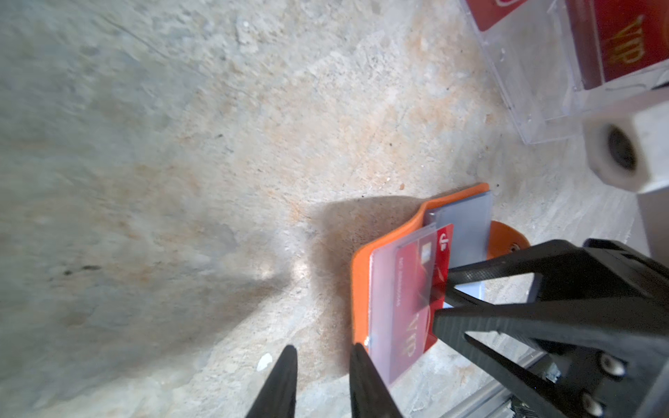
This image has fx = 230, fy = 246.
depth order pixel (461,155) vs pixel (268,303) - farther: Pixel (461,155).
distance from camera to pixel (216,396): 4.4 in.
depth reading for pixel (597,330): 3.5 in.
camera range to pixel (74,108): 2.7 in.
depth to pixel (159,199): 3.3 in.
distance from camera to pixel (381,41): 4.4 in.
